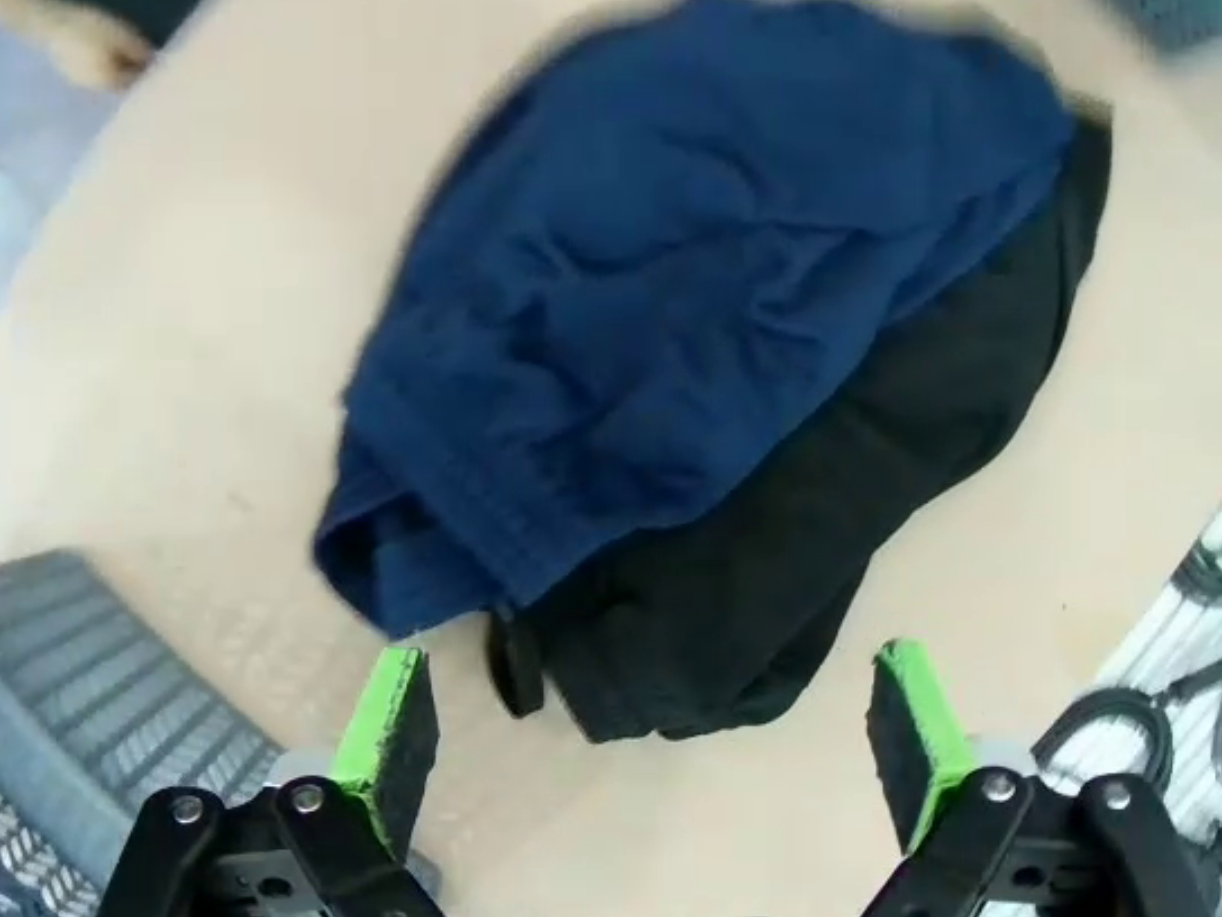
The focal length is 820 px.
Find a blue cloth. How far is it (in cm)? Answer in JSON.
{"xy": [675, 239], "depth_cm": 30.8}
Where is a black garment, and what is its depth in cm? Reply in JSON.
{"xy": [695, 630], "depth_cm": 32.1}
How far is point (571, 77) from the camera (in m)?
0.31
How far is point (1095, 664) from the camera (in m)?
0.38
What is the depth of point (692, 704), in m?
0.32
